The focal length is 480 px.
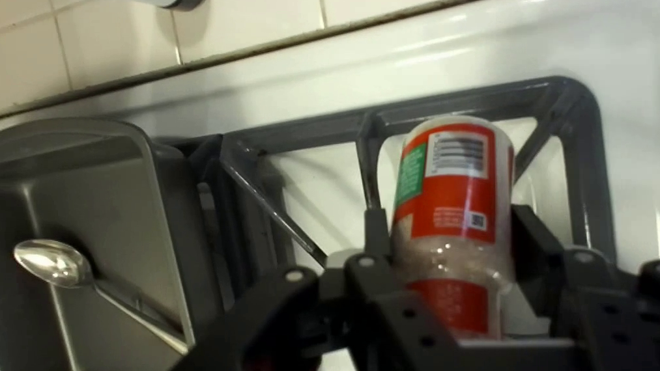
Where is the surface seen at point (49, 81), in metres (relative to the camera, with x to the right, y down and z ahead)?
(-0.220, -0.083, 0.393)

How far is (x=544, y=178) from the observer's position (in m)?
0.245

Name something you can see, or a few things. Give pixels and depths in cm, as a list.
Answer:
- orange bottle [454, 192]: 14.9 cm

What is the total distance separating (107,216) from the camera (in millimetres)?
366

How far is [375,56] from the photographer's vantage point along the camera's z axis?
0.272 meters

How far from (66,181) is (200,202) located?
0.375 feet

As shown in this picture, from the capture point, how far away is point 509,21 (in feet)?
0.772

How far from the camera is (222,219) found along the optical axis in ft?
1.120

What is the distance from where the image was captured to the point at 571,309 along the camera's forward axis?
105 mm

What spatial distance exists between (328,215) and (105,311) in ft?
0.638

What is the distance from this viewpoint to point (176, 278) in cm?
27.6

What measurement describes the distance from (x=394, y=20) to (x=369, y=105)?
0.164ft

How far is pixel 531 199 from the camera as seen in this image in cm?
25.3

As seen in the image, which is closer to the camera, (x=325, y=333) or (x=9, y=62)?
(x=325, y=333)

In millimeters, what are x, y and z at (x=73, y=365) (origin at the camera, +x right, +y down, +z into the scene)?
(-219, 154, 430)

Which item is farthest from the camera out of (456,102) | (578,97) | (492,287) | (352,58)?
(352,58)

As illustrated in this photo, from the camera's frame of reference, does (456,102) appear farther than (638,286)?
Yes

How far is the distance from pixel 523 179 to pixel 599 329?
0.176 m
